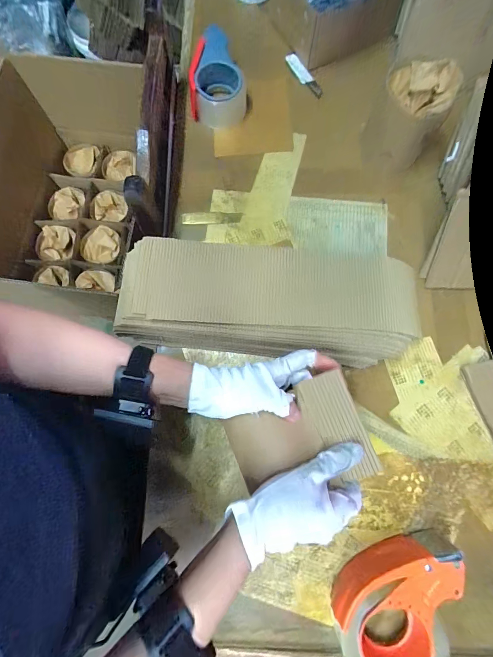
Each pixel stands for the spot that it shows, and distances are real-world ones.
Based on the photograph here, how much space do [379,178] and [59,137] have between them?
853 mm

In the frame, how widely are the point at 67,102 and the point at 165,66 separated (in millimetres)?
426

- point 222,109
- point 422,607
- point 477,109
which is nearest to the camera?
point 422,607

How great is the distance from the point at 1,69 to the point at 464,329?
3.699ft

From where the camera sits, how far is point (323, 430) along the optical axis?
34.7cm

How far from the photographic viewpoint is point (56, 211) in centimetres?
84.8

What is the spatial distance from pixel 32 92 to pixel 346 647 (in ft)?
4.01

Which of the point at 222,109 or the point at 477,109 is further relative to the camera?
the point at 222,109

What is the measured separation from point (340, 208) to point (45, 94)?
792 millimetres

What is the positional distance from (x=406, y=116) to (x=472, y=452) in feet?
1.59

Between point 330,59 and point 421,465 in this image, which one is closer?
point 421,465

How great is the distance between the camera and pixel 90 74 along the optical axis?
675 millimetres

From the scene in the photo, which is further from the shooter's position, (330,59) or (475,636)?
(330,59)

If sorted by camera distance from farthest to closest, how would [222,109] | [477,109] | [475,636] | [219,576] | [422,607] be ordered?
1. [222,109]
2. [477,109]
3. [475,636]
4. [422,607]
5. [219,576]

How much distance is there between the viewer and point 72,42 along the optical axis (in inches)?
46.32

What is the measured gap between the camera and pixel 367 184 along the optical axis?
550 mm

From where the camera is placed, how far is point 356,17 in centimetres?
53.8

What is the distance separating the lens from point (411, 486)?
41.4 centimetres

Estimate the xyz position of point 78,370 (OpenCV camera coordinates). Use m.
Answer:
(-0.166, 0.041, 0.304)

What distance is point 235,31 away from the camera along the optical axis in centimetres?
66.2

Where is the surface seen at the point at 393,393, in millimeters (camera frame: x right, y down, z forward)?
(211, 92, 440)

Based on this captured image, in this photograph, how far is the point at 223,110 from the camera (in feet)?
1.84

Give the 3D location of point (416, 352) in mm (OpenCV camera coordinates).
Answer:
(253, 36, 457)
